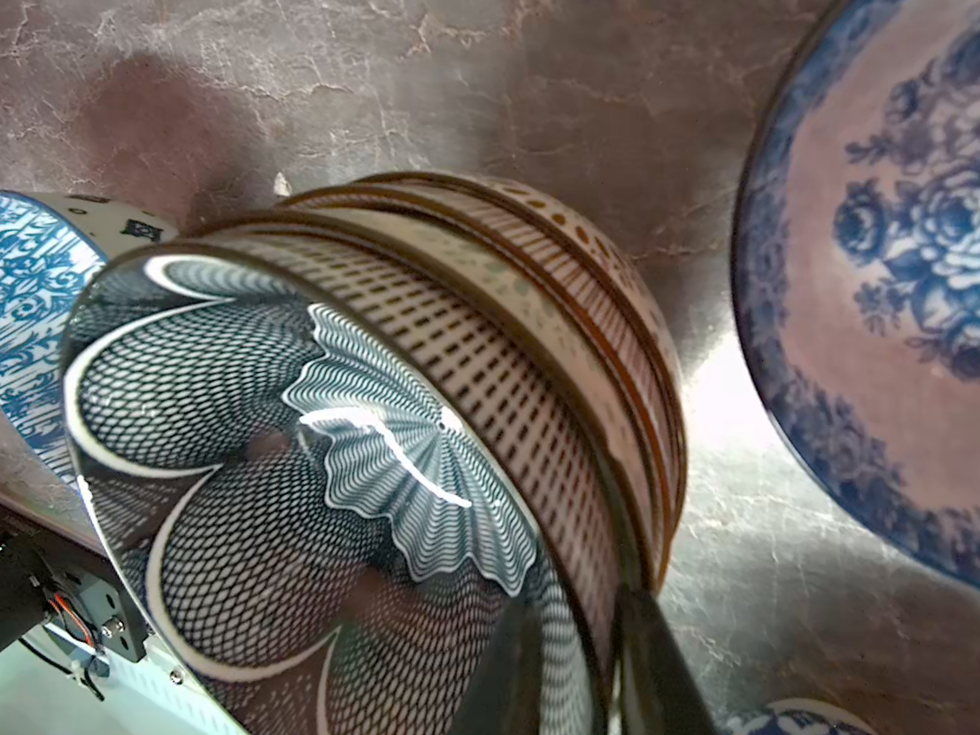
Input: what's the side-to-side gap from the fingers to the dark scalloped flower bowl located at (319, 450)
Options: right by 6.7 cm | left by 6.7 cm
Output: left by 6.7 cm
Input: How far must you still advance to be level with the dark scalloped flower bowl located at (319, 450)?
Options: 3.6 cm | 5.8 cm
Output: 5.8 cm
